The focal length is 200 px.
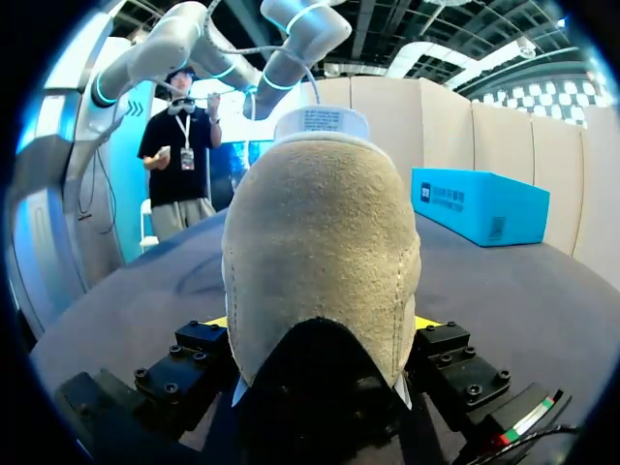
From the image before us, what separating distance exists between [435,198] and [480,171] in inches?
7.40

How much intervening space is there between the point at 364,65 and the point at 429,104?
2.508 m

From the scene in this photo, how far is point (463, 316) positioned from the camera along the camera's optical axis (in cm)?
14.5

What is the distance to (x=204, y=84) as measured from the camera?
3.882 feet

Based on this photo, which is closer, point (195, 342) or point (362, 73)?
point (195, 342)

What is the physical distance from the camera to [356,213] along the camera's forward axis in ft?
0.185

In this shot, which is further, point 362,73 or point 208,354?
point 362,73

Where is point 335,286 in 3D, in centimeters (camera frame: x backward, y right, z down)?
(-5.5, 0.3, 1.3)

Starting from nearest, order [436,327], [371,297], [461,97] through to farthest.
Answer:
[371,297] → [436,327] → [461,97]

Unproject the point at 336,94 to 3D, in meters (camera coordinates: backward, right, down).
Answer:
(-1.616, 0.129, -1.393)

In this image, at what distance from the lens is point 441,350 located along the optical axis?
2.54 inches

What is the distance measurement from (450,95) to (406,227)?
7.670 ft

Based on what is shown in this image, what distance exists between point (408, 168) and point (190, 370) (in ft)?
6.225

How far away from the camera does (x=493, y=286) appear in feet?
0.593

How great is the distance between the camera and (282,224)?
0.057 meters

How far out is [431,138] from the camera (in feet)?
4.877

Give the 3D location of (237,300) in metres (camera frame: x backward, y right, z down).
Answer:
(-0.061, -0.028, 0.020)

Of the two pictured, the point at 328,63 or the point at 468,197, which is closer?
the point at 468,197

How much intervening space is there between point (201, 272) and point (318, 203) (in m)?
0.239

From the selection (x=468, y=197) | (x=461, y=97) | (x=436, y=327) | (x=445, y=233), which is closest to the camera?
(x=436, y=327)

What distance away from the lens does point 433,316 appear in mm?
153

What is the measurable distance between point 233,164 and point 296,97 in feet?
3.064

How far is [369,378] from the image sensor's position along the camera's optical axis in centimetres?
4.8
